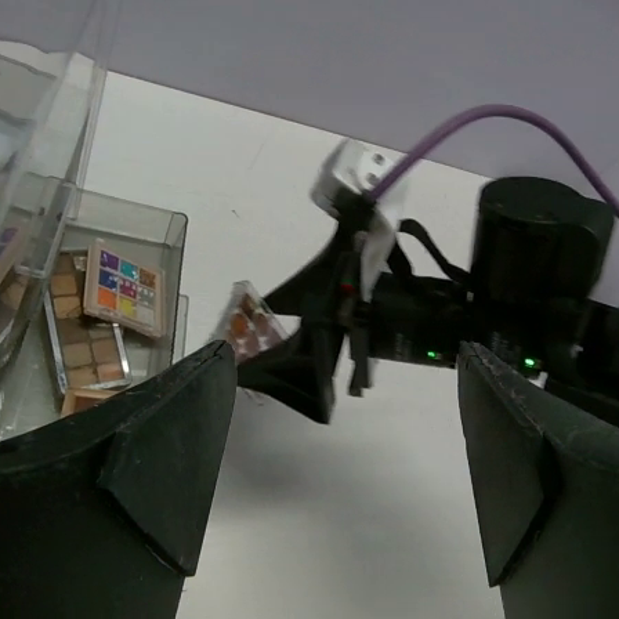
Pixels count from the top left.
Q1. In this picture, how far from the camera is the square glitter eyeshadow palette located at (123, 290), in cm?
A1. 45.5 cm

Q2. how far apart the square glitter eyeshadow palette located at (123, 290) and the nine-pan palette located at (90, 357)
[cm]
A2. 6.2 cm

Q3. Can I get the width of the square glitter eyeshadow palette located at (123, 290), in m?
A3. 0.068 m

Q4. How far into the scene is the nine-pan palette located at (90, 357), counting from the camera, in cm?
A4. 42.5 cm

